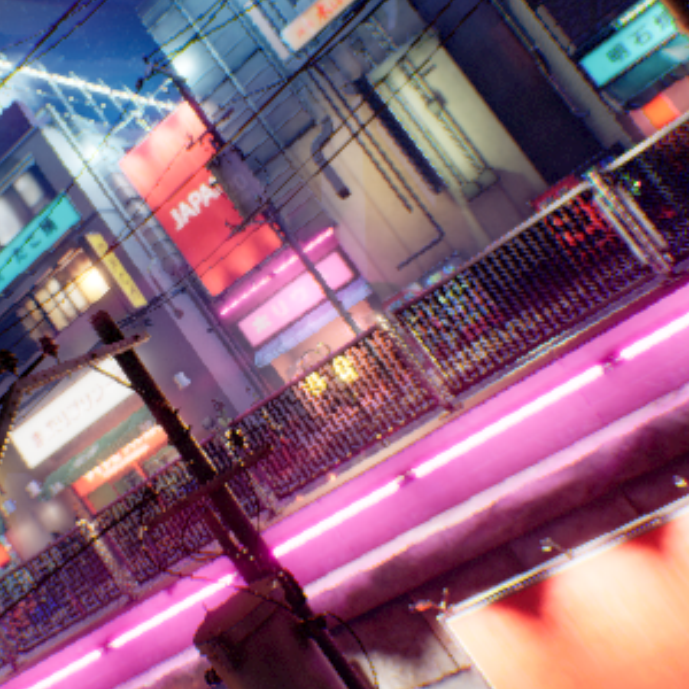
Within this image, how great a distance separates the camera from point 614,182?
25.7ft

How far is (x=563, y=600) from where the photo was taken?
7.21 m

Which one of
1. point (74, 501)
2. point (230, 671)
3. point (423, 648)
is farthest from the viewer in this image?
point (74, 501)

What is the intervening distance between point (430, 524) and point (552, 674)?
5.54 feet

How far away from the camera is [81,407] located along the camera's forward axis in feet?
69.3

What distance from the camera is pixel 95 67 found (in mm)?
44303

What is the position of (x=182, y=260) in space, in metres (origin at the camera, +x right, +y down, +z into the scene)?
(-4.97, -2.54, 21.54)

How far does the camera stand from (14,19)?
32.9m

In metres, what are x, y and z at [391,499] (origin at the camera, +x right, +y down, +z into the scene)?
(0.44, 1.70, 8.40)

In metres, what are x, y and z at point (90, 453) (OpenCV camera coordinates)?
(-7.63, 3.25, 21.01)

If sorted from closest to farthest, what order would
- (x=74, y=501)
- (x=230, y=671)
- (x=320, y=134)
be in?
(x=230, y=671) < (x=320, y=134) < (x=74, y=501)

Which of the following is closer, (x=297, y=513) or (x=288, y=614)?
(x=288, y=614)

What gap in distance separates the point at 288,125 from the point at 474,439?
45.7 feet

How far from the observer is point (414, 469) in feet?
26.5

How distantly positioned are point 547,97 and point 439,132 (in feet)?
12.4

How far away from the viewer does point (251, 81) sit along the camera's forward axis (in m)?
19.6

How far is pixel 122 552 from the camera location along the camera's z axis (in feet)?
32.3

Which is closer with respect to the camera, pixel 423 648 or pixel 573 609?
pixel 573 609

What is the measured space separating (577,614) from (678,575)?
0.91m

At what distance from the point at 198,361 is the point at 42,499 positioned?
6614 millimetres

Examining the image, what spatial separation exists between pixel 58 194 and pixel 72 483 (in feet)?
27.8

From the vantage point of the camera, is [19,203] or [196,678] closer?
[196,678]

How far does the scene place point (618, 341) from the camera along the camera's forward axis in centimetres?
765
